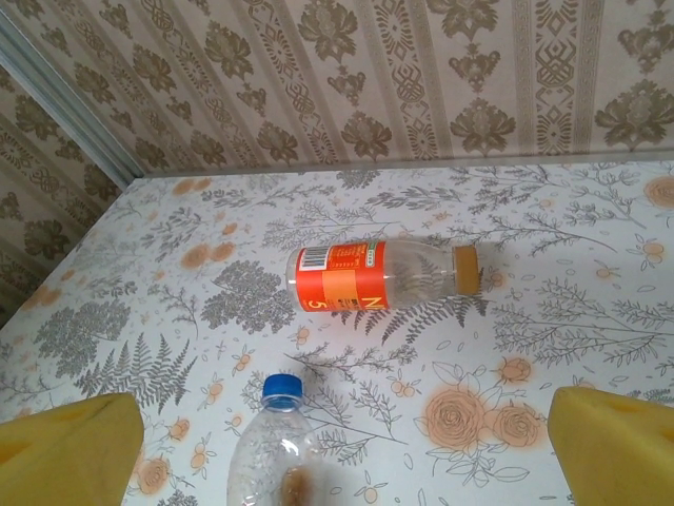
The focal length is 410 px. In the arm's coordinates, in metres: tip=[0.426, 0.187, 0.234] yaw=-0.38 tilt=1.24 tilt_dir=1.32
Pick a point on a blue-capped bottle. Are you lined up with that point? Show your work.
Blue-capped bottle: at (275, 452)
Spot straight below the gripper: below the picture
Offset right in the picture ~ -0.116 m
Offset up in the picture ~ 0.062 m
Picture right, in the arm's axes = (cos(yaw), sin(yaw)) = (cos(-0.38), sin(-0.38)) = (0.929, -0.371)
Picture up, in the arm's axes = (-sin(yaw), cos(yaw)) = (0.371, 0.929)
Move = offset right * picture right + offset up * picture up = -0.116 * (0.929, -0.371) + 0.062 * (0.371, 0.929) = (-0.085, 0.101) m
Target = tip + move = (0.426, 0.187) + (-0.085, 0.101) = (0.341, 0.288) m
Distance to move = sqrt((-0.085)**2 + 0.101**2) = 0.132 m
Lined up (within 0.02 m)? 0.132 >= 0.02, so no
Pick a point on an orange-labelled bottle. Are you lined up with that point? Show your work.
Orange-labelled bottle: at (368, 276)
Spot straight below the gripper: below the picture
Offset right in the picture ~ -0.033 m
Offset up in the picture ~ 0.180 m
Picture right, in the arm's axes = (cos(yaw), sin(yaw)) = (cos(-0.38), sin(-0.38)) = (0.929, -0.371)
Picture up, in the arm's axes = (-sin(yaw), cos(yaw)) = (0.371, 0.929)
Move = offset right * picture right + offset up * picture up = -0.033 * (0.929, -0.371) + 0.180 * (0.371, 0.929) = (0.036, 0.179) m
Target = tip + move = (0.426, 0.187) + (0.036, 0.179) = (0.462, 0.366) m
Distance to move = sqrt(0.036**2 + 0.179**2) = 0.183 m
Lined up (within 0.02 m)? 0.183 >= 0.02, so no
